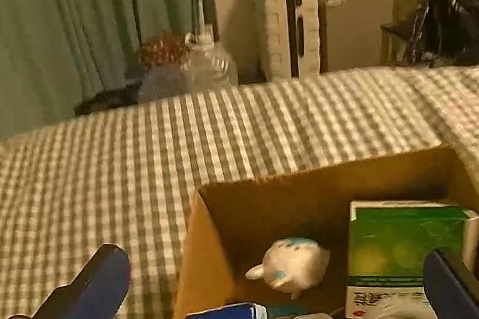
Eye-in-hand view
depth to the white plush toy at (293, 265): 27.8 centimeters
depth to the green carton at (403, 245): 22.1 centimeters
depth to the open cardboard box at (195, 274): 24.1 centimeters
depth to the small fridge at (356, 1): 176.3 centimeters
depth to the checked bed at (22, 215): 39.4 centimeters
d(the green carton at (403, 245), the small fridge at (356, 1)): 177.4 centimeters
